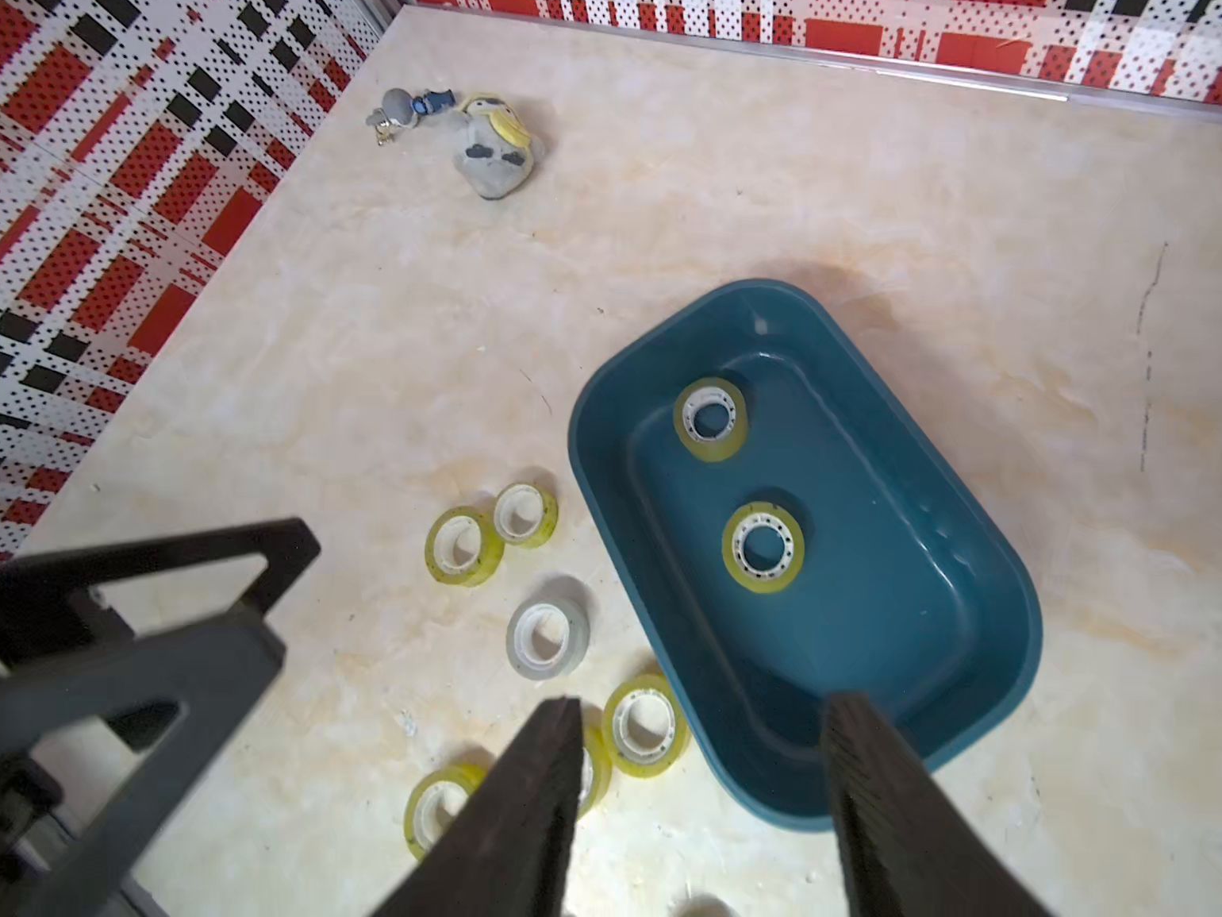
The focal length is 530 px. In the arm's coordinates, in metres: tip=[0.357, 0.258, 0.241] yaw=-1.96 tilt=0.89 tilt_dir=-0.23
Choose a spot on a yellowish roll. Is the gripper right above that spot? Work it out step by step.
Yellowish roll: pixel (640, 756)
Going straight down, the gripper lands at: (771, 703)
Error right in the image ≈ -0.075 m
Error up in the image ≈ -0.026 m
Image right, in the arm's axes = (cos(yaw), sin(yaw)) = (cos(-1.96), sin(-1.96)) = (-0.379, -0.925)
Image up, in the arm's axes = (-sin(yaw), cos(yaw)) = (0.925, -0.379)
Move = error right × image right + error up × image up = -0.075 × (-0.379, -0.925) + (-0.026) × (0.925, -0.379) = (0.004, 0.079) m
New position = tip + move = (0.357, 0.258) + (0.004, 0.079) = (0.361, 0.337) m
Length of the move = √(0.004² + 0.079²) = 0.079 m
Lined up (within 0.02 m)? 0.079 ≥ 0.02, so no
